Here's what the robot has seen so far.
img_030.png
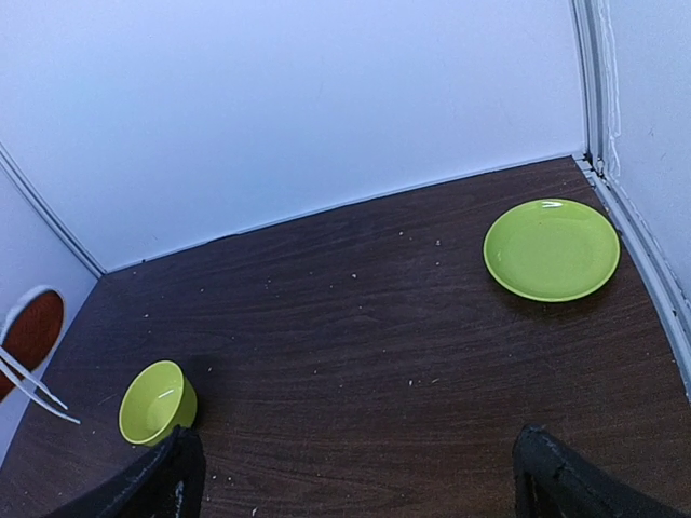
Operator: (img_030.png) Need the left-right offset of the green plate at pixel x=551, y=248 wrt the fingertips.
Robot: Right by 8.2 inches.
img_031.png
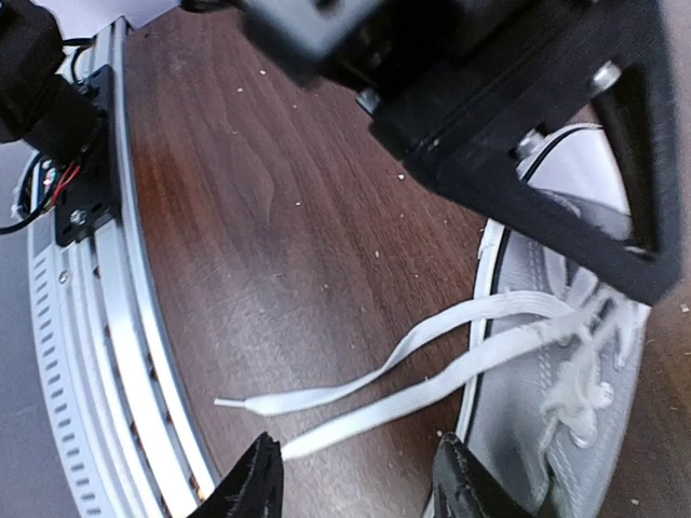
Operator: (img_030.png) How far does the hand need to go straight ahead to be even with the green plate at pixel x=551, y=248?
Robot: ~10.2 inches.
